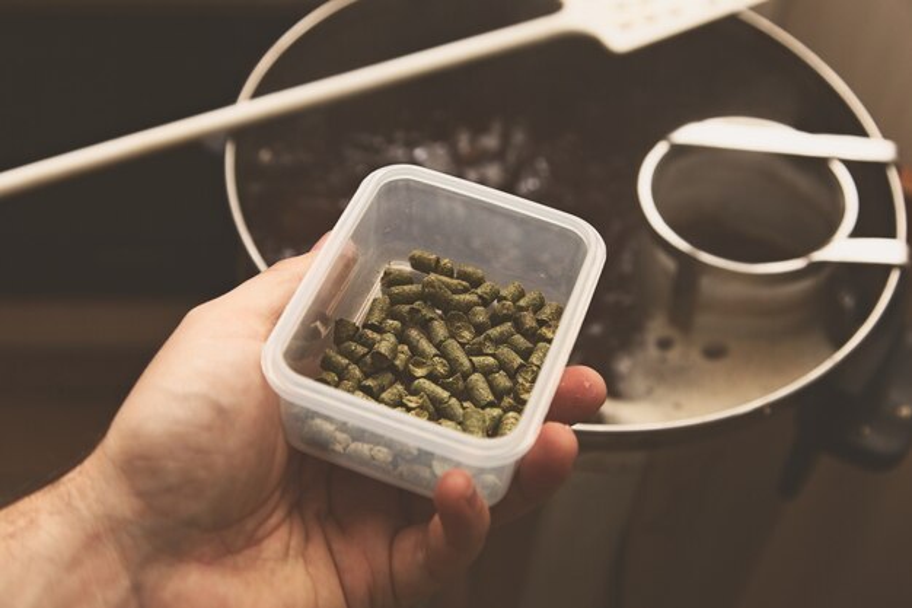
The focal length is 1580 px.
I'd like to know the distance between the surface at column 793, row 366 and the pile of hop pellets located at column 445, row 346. roughly 15.8 cm
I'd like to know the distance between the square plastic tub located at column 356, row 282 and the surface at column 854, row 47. roughly 29.8 cm
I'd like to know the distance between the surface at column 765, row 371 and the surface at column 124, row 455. roughly 24.8 cm
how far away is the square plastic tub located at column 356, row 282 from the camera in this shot roughly 54.2 cm
